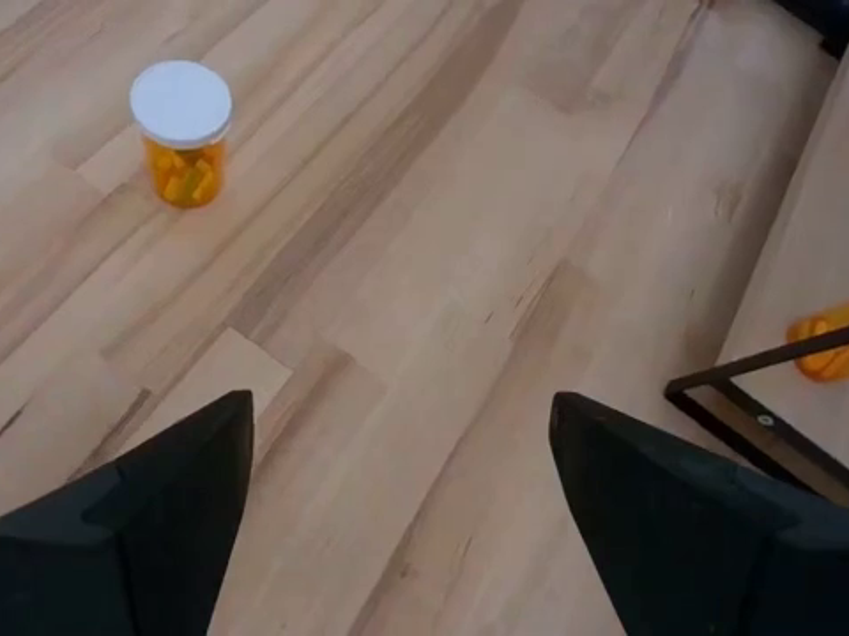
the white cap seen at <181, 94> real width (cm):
4.4
